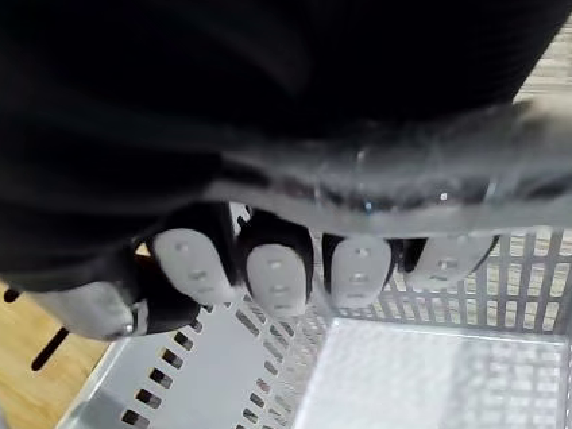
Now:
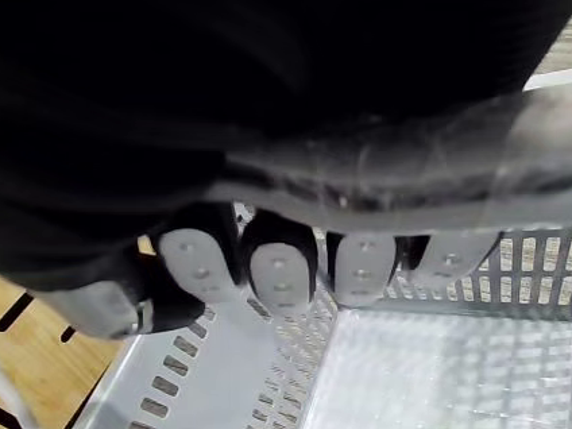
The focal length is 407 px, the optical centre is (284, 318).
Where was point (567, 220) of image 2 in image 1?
on the gripper
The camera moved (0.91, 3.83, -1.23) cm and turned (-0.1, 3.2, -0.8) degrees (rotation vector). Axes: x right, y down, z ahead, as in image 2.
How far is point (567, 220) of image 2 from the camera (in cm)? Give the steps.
In image 1: it moves with the camera, so can't triangulate
Depth by eye: about 5.3 cm
